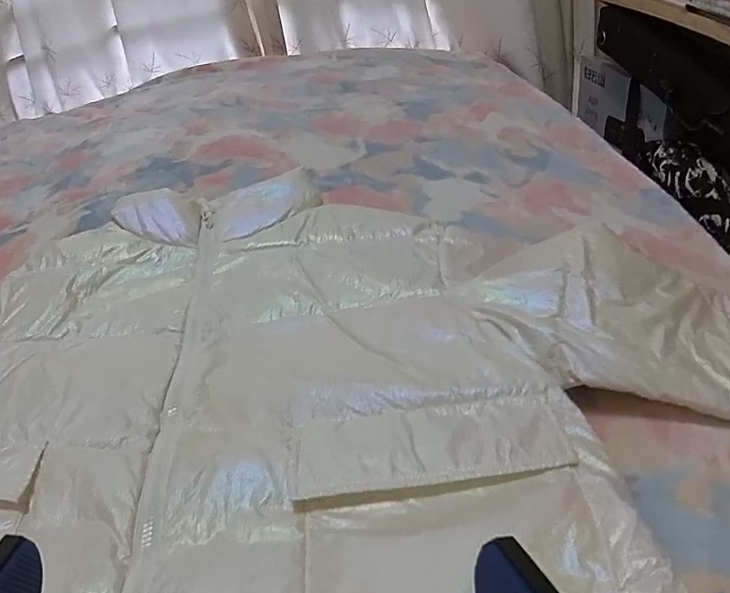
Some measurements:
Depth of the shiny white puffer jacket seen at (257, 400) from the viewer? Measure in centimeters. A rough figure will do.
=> about 35 cm
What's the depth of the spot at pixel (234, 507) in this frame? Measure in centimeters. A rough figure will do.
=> about 28 cm
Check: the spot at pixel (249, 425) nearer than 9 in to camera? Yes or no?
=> no
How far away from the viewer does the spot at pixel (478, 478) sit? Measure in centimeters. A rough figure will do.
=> about 29 cm
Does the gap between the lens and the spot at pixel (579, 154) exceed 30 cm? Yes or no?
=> yes
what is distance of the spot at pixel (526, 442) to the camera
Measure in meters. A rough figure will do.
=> about 0.31 m
